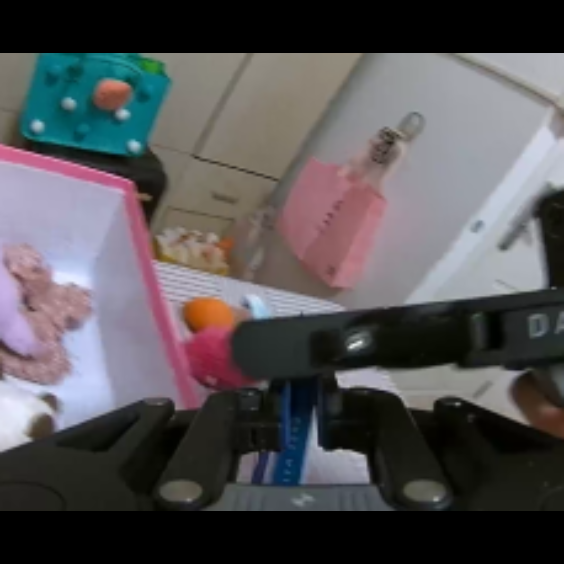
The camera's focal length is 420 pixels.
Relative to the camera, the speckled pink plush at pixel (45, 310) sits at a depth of 26.6 cm.
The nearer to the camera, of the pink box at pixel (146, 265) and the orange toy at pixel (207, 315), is the pink box.
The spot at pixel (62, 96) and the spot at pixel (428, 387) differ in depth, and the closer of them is the spot at pixel (62, 96).
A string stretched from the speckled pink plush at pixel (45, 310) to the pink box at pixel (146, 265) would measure 8.9 cm.
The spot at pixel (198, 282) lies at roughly 46.3 cm from the camera.
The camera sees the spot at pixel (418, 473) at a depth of 6.4 cm.
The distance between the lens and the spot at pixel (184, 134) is 109.1 cm.
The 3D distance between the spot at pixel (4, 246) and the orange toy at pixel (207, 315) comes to 19.4 cm.
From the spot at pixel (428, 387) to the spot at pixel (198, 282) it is 115.8 cm.
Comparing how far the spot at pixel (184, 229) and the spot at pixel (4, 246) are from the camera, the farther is the spot at pixel (184, 229).
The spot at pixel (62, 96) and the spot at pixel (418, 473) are 86.3 cm apart.
